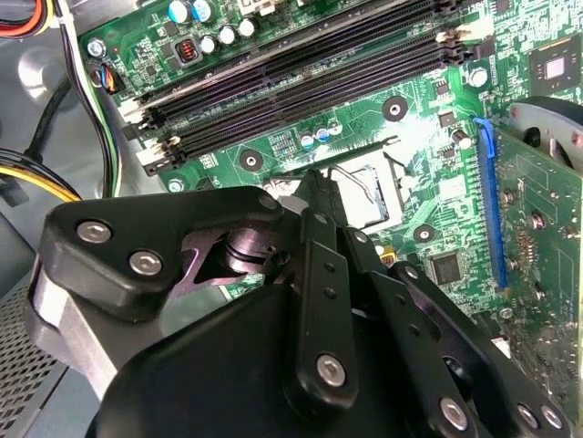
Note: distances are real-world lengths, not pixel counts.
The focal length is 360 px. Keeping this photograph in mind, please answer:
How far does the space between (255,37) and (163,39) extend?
0.041 metres

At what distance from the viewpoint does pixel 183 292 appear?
0.097 metres

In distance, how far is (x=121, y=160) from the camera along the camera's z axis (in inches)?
7.25

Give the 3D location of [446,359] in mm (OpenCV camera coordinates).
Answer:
(44, 40, 100)

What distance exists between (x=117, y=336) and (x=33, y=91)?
0.569 feet

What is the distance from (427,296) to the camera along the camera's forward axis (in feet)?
0.360

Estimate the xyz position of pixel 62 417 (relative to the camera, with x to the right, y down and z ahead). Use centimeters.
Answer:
(-6.9, 6.1, 10.8)

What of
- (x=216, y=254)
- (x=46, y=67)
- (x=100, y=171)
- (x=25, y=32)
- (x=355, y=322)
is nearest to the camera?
(x=355, y=322)

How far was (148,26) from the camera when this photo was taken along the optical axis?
15.7 cm

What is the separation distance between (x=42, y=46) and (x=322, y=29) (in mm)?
136

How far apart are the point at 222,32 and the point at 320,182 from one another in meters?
0.073

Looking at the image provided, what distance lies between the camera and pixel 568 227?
0.127m

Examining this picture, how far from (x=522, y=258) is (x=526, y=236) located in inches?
0.73

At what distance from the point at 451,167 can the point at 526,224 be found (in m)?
0.046

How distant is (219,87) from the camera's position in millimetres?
162

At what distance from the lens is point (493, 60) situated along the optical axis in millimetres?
161

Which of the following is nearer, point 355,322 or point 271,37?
point 355,322

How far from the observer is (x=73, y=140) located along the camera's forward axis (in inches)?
7.60

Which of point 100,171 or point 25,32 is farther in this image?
point 100,171

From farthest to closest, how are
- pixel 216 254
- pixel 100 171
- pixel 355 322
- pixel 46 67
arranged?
pixel 100 171 > pixel 46 67 > pixel 216 254 > pixel 355 322

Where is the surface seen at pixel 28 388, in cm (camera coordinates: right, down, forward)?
(-8.5, 5.6, 11.6)

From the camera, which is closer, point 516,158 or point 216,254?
point 216,254

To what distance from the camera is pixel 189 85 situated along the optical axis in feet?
0.454
